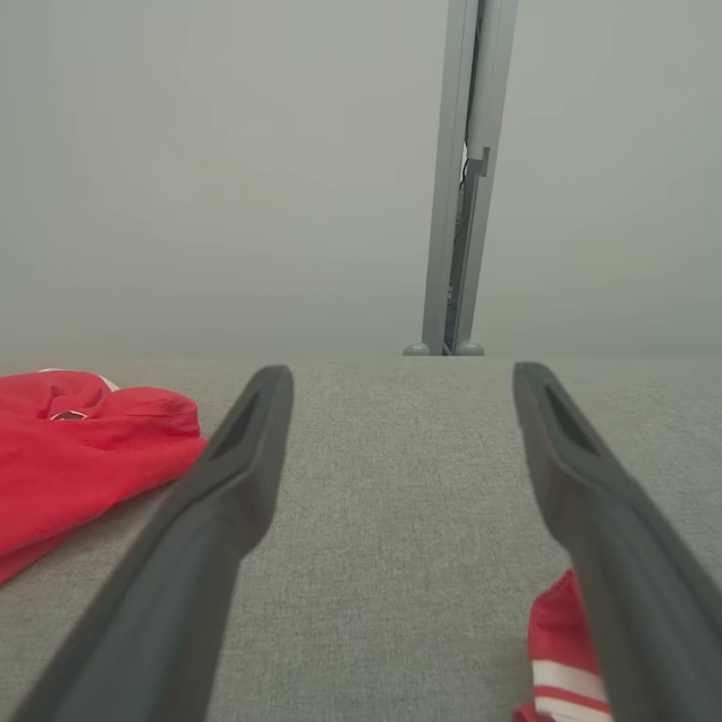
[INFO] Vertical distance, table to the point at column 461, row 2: 28.1 cm
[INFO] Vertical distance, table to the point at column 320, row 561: 0.0 cm
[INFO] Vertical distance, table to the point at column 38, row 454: 3.2 cm
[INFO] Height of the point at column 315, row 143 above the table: 12.8 cm
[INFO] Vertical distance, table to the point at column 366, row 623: 0.0 cm
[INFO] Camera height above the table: 19.9 cm
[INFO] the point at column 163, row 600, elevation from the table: 14.8 cm
